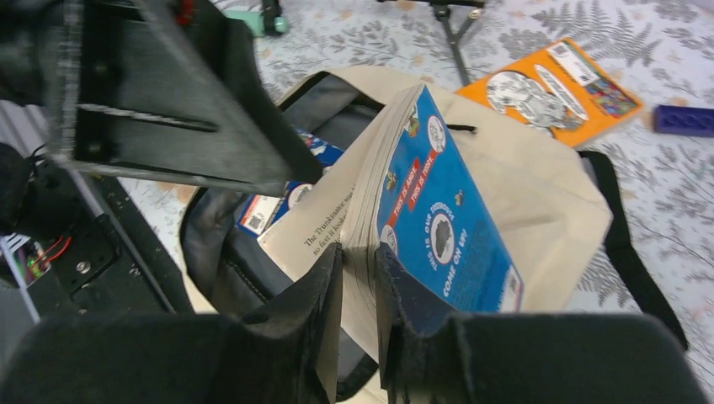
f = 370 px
<question>How far do you reckon the point at <4, 246> is from the point at <402, 217> (inches)?</question>
<answer>Looks like 22.7 in.</answer>
<question>How far do you reckon the point at <98, 49> is from the point at <526, 195> (inches)?</question>
<answer>Looks like 14.0 in.</answer>
<question>How far do you reckon the point at <548, 32> is from the point at <210, 153> (inches)?</question>
<answer>Looks like 19.7 in.</answer>
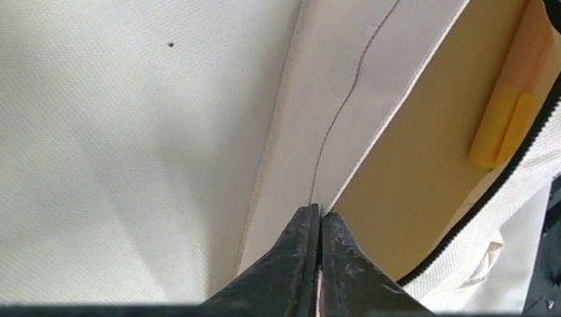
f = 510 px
<question>How far do you reckon the point at <489, 273> is from the point at <252, 50> (inches)?</question>
<answer>Looks like 9.0 in.</answer>
<question>How far do you reckon the point at <17, 104> is from the point at <324, 268> (inches)?</question>
<answer>Looks like 3.9 in.</answer>
<question>How far do you reckon the point at <117, 49> is from the point at <333, 66> (inches)?</question>
<answer>Looks like 2.9 in.</answer>
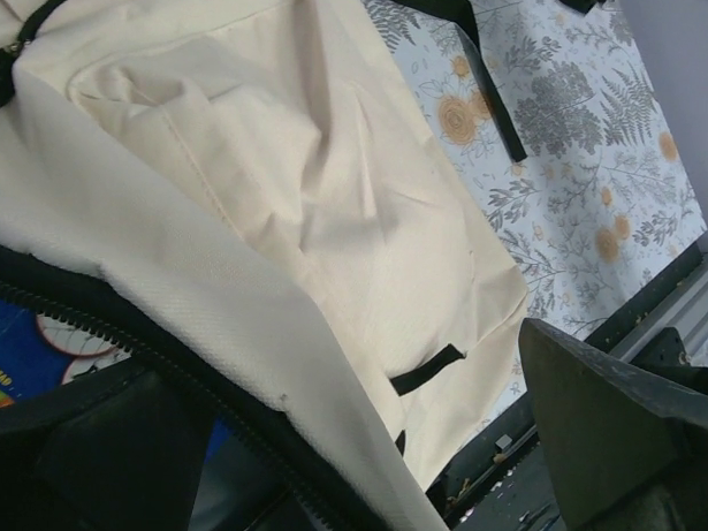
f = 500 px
<question>How far do you reckon the point at <74, 86> is from the point at <490, 419> (inches)?</question>
<answer>Looks like 13.6 in.</answer>
<question>How far do you reckon the point at <450, 500> is from the point at <372, 289> (inches)?</question>
<answer>Looks like 7.9 in.</answer>
<question>How far do you reckon the point at <412, 173> is from the point at <700, 28> (inches)?</question>
<answer>Looks like 21.3 in.</answer>
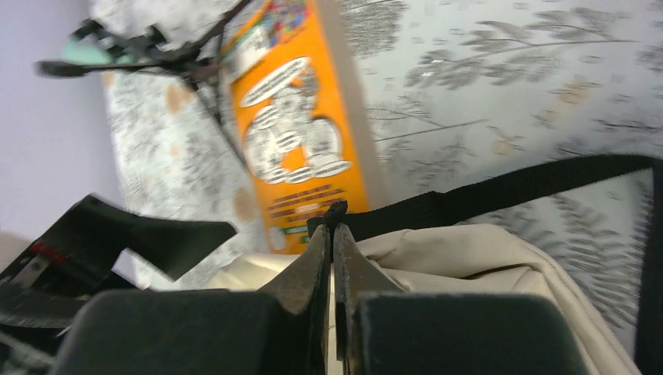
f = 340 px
<question>How far do you reckon the point at <521, 284> is from the point at <643, 347> (inches)?</question>
<answer>Looks like 2.5 in.</answer>
<question>How far do you reckon the point at <483, 285> is from the point at <446, 126> (inches)?</question>
<answer>Looks like 3.8 in.</answer>
<question>How far do you reckon the point at <329, 135> is from the point at <270, 230> (inches)?</question>
<answer>Looks like 4.5 in.</answer>
